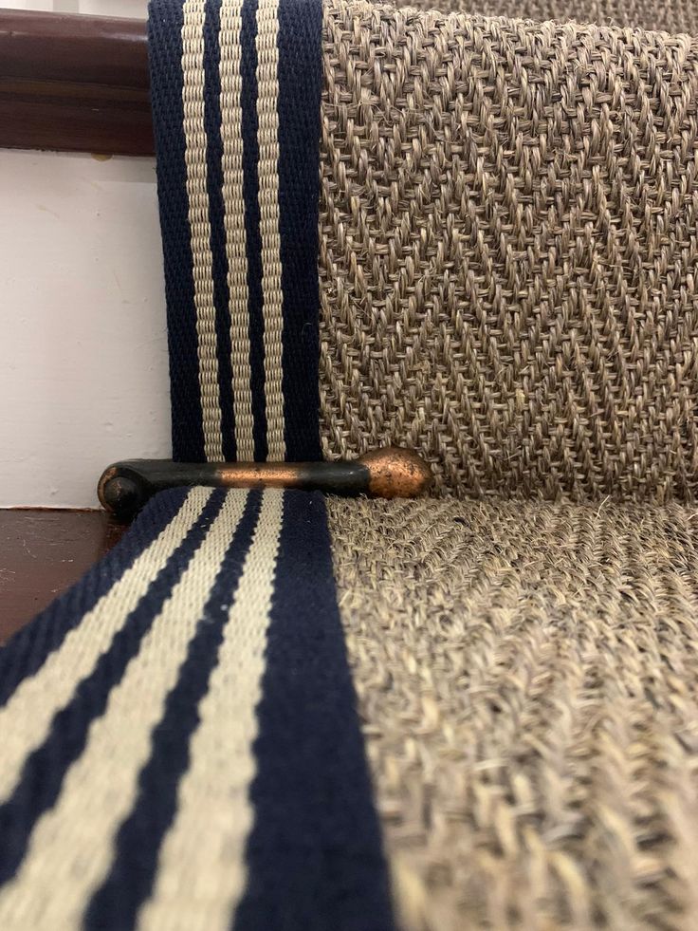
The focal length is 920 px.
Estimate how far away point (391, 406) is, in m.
0.284
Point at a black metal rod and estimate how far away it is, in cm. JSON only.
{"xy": [300, 475], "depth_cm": 27.7}
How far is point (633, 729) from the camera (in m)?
0.144
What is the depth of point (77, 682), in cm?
15.6
